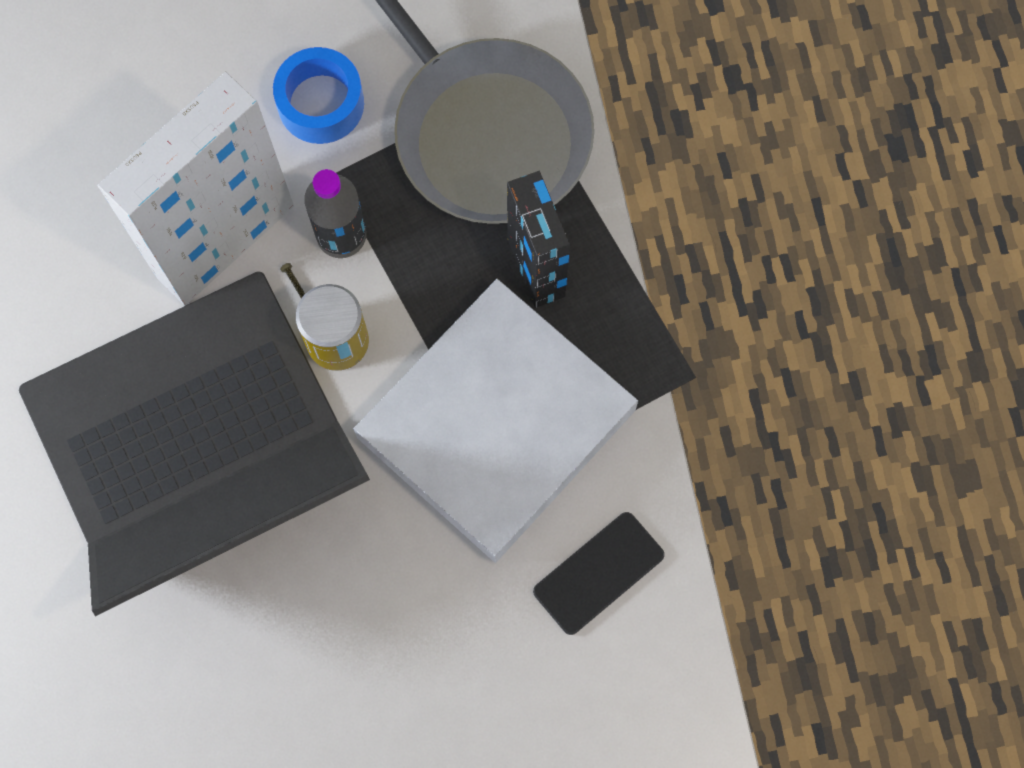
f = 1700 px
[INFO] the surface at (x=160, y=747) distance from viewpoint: 1.9 meters
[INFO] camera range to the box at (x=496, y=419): 1.9 meters
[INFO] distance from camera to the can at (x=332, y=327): 1.9 meters
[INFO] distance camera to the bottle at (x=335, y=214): 1.9 meters
